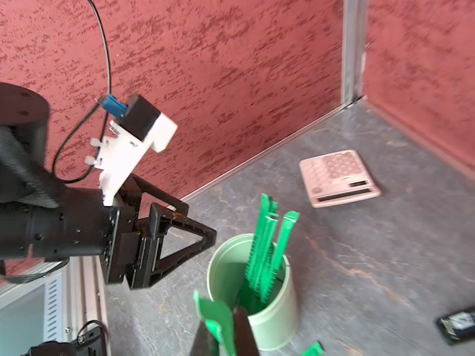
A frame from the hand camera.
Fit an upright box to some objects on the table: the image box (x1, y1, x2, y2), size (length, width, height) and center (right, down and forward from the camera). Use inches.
1. white calculator: [299, 150, 381, 208]; [4.8, 4.6, 1.4]; [7.8, 0.1, 23.0] in

